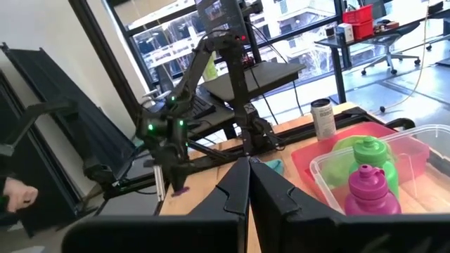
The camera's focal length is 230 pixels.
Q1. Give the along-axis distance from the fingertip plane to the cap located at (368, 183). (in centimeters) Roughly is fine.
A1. That'd be 16 cm.

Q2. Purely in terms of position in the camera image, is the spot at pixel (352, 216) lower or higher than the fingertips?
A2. In the camera image, the spot at pixel (352, 216) appears lower than the fingertips.

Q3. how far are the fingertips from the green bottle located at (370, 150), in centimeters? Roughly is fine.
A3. About 33 cm from the green bottle located at (370, 150).

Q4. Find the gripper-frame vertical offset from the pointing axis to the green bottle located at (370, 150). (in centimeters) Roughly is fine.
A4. The TCP, moving up or down in the end effector's frame to center on the green bottle located at (370, 150), needs to go 11 cm down.

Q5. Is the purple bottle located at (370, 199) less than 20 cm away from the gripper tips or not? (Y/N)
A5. N

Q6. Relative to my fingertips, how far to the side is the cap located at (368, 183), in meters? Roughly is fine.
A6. 0.18 m to the right, roughly.

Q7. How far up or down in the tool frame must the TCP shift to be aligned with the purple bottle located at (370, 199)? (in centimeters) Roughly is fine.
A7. The gripper's vertical error to the purple bottle located at (370, 199), expressed in its own frame, is 14 cm down.

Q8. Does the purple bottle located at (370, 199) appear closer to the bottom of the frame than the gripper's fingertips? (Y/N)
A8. Y.

